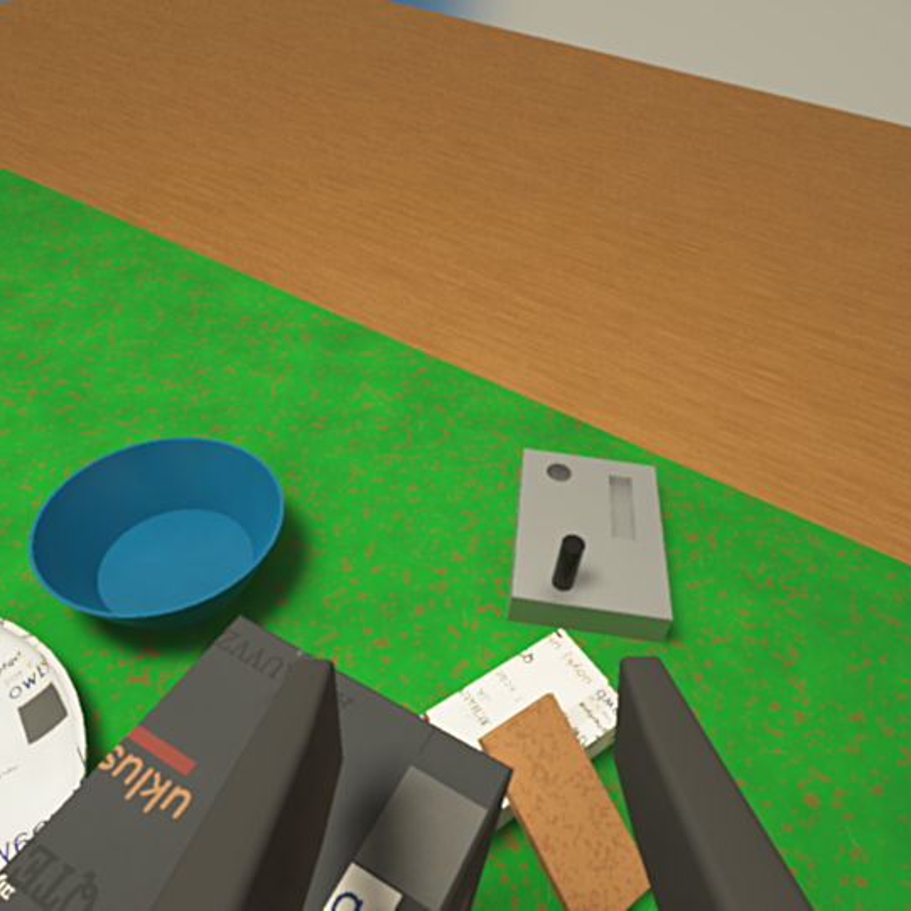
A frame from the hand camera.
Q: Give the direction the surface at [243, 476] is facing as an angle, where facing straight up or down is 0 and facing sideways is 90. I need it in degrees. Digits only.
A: 65
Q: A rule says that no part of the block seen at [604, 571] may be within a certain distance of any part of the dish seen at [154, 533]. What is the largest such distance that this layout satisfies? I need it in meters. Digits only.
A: 0.13
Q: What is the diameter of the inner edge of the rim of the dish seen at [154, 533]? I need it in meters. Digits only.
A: 0.13
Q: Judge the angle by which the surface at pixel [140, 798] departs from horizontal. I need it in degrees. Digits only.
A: 0
